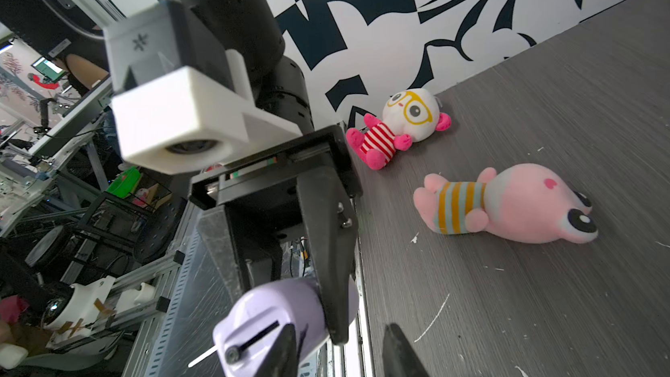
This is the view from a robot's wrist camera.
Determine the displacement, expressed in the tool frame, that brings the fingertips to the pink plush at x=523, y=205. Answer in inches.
right by 8.2, then down by 3.1, then forward by 8.5
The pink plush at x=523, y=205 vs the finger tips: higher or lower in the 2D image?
higher
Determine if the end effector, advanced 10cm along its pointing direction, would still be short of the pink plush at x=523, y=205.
yes
